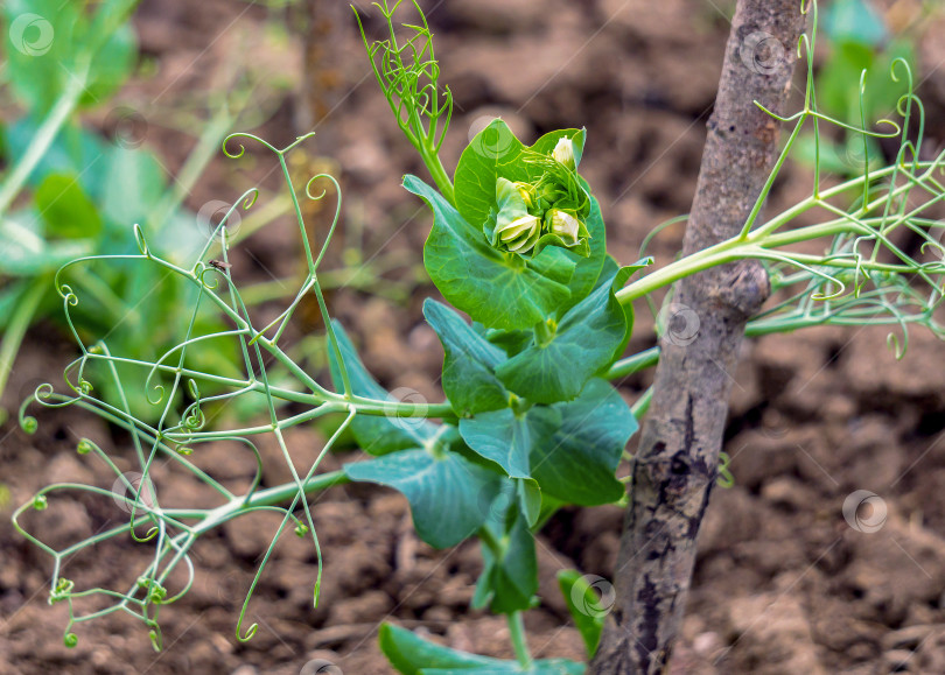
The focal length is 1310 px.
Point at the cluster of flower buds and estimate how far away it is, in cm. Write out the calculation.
Location: (543, 209)
Edge pixels: (504, 250), (575, 173)
Apparent size = √((575 − 504)² + (250 − 173)²) = 105 px
True size ≈ 2.7 cm
Depth = focal length × true size ÷ apparent size = 1310 × 2.7 ÷ 105 = 33.7 cm
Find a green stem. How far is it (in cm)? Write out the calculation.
Location: (266, 500)
Edge pixels: (177, 517), (345, 475)
Apparent size = √((345 − 177)² + (517 − 475)²) = 173 px
True size ≈ 5.2 cm
Depth = focal length × true size ÷ apparent size = 1310 × 5.2 ÷ 173 = 39.4 cm
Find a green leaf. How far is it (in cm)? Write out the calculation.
Location: (482, 271)
Edge pixels: (404, 185), (538, 321)
Apparent size = √((538 − 404)² + (321 − 185)²) = 191 px
True size ≈ 5.2 cm
Depth = focal length × true size ÷ apparent size = 1310 × 5.2 ÷ 191 = 35.7 cm
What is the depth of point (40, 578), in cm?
51.7
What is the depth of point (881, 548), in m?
0.494
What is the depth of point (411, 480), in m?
0.399
